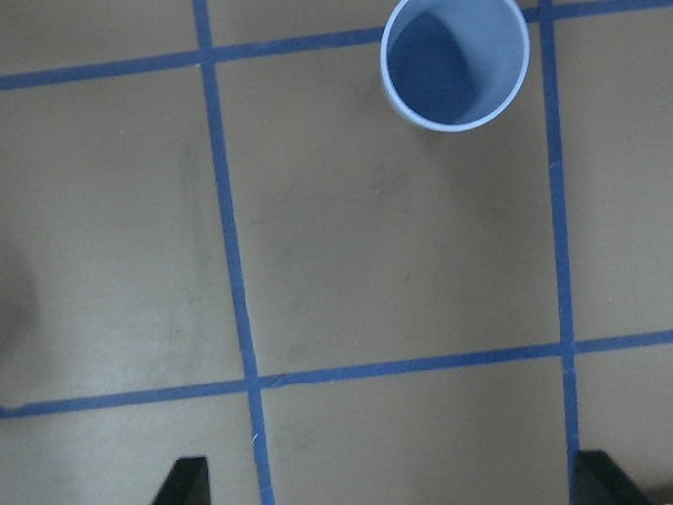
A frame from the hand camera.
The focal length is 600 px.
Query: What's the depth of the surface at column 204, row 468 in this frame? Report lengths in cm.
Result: 14.2
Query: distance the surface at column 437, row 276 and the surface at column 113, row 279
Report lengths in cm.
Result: 23.8
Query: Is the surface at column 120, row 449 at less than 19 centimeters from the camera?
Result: No
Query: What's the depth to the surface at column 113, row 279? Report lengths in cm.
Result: 44.1
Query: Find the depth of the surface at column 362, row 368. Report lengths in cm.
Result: 44.9
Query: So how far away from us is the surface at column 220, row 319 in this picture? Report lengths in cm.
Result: 44.5
